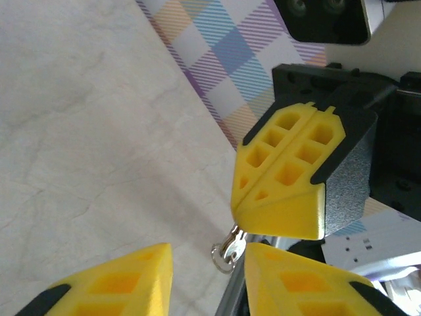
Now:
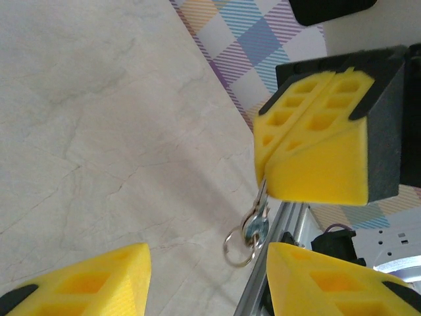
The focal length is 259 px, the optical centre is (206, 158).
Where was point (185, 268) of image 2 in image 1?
hidden
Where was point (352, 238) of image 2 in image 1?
[322, 246]
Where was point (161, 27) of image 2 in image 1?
[133, 39]
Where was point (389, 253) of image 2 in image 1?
[355, 260]
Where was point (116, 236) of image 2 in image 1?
[82, 261]
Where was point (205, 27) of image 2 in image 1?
[179, 36]
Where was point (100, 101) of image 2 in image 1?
[65, 119]
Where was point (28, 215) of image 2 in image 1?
out of view
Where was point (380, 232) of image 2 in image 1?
[347, 238]
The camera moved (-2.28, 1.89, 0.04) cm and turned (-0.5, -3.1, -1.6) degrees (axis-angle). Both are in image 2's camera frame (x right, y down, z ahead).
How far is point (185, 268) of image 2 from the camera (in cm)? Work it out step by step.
Same point in image 1: hidden, so can't triangulate
Estimated depth: about 33.5 cm
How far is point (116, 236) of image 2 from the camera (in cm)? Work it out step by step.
Same point in image 1: (82, 261)
Lens distortion: small
With the camera's turn undone = (82, 261) rotated by (0.5, 3.1, 1.6) degrees = (96, 253)
Shift in x = 96 - 116 = -20 px
Pixels from centre = 96 - 206 = -110 px
Depth = (focal length * move right - pixels from centre * move ahead) / shift = (259 * (-2.28) - (-110) * 0.04) / (-20) = (-590.52 - (-4.4)) / (-20) = -586.12 / (-20) = 29.3 cm
